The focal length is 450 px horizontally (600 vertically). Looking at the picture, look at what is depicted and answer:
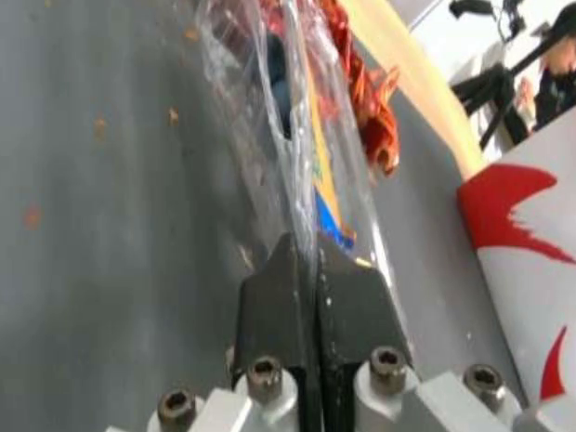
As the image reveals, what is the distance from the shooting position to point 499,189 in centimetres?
51.8

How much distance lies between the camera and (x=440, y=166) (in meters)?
0.564

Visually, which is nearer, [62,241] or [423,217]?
[62,241]

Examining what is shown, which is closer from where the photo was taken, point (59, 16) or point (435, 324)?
point (59, 16)

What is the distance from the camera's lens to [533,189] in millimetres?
488

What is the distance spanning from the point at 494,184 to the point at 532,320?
128 mm

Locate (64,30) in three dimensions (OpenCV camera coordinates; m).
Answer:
(-0.083, -0.051, 0.162)

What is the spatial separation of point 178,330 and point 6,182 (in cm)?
6.2

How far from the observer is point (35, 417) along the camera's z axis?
104 mm

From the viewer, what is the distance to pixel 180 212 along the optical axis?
17.2 centimetres

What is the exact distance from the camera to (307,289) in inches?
4.72

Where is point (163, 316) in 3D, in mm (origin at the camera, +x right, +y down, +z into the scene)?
(-41, 25, 147)

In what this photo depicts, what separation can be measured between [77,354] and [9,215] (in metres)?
0.034

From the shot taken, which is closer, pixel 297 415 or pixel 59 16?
pixel 297 415

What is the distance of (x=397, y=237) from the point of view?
350mm

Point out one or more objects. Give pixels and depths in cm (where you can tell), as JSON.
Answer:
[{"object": "grey mat", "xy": [8, 213], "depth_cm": 11.9}, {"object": "takeout container", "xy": [259, 57]}]

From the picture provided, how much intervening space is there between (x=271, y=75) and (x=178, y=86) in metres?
0.067

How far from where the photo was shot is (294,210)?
133 millimetres
